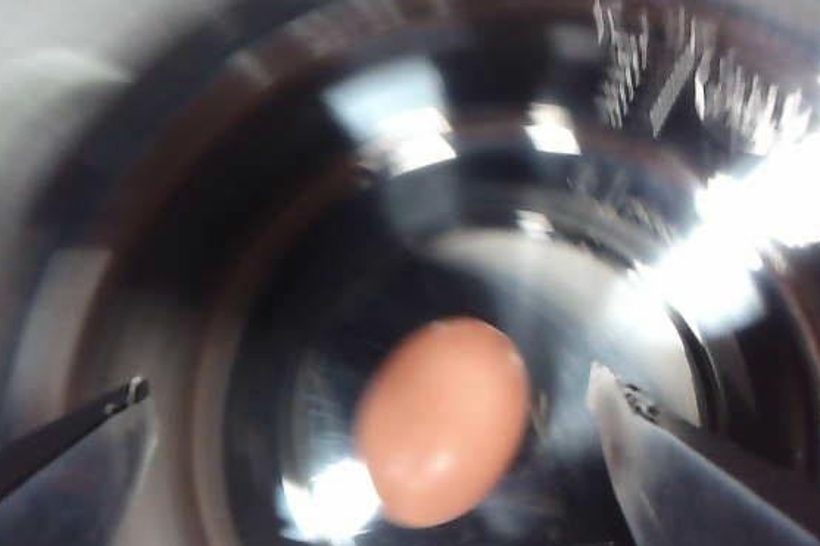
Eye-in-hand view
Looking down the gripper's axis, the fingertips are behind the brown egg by 0.030m.
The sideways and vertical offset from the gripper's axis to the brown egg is 0.017m to the right and 0.023m down.
